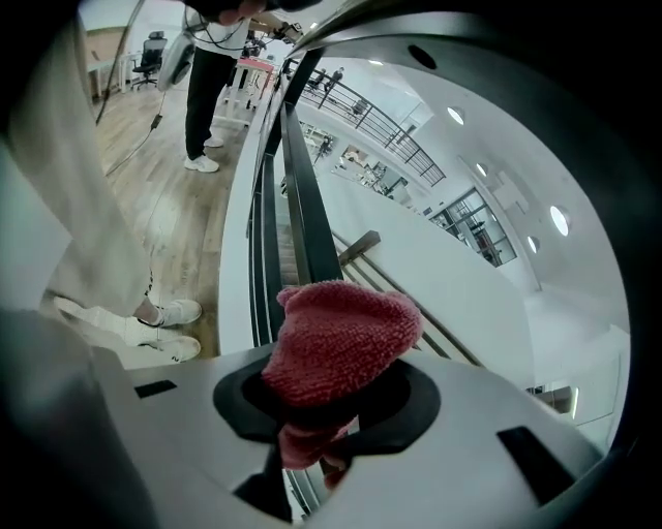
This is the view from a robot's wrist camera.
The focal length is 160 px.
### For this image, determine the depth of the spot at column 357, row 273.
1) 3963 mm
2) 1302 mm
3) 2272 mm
3

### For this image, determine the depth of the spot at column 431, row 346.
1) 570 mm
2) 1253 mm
2

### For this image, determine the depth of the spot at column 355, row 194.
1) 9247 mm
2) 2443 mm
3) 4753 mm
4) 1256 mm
2

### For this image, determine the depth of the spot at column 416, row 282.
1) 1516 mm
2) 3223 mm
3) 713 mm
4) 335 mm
1

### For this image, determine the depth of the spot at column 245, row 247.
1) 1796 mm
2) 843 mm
2

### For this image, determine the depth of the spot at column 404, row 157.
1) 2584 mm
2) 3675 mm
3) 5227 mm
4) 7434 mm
3

